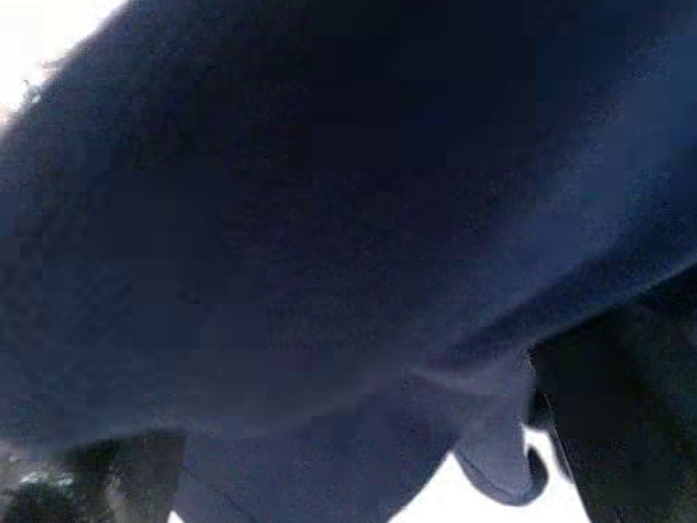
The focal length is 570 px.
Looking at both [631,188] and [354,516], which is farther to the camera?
[354,516]

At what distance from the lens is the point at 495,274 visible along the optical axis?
0.07 metres

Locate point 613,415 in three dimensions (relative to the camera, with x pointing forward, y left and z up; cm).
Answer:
(7.4, -3.3, -1.9)

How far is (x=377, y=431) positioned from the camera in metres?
0.12

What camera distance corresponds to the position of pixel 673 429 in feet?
0.21

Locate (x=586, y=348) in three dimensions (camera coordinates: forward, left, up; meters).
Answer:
(0.077, -0.031, -0.011)

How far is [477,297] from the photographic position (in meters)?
0.07

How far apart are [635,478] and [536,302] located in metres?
0.02

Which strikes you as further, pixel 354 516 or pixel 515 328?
pixel 354 516

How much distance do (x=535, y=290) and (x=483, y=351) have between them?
11 millimetres

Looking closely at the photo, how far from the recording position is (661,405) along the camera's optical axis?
0.213 feet

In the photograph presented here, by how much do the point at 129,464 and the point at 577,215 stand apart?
0.06 m

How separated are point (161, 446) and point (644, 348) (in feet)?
0.20

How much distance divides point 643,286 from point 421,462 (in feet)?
0.23

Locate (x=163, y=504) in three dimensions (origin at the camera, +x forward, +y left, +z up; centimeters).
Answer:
(7.5, 2.5, -3.2)

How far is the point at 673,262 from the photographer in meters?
0.07

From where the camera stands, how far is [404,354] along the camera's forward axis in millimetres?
70

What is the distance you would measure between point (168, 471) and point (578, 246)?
0.06 meters

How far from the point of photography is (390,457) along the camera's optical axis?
124mm

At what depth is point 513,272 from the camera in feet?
0.22
